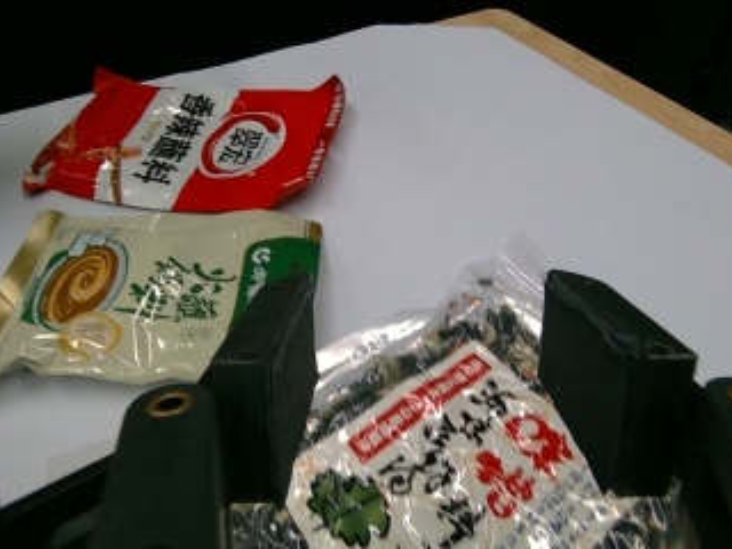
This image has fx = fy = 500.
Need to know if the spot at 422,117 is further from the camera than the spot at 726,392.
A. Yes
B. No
A.
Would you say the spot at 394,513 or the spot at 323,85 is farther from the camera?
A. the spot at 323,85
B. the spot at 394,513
A.
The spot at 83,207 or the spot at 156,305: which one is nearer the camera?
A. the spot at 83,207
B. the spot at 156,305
B.
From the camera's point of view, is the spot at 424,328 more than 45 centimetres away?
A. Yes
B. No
B.
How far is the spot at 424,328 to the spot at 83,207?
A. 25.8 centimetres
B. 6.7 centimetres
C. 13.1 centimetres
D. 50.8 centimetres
A.
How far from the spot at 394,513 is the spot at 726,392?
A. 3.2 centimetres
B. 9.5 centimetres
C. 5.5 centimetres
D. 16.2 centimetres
D.
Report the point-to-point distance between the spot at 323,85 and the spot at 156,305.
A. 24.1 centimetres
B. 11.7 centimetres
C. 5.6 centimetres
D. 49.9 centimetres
A.
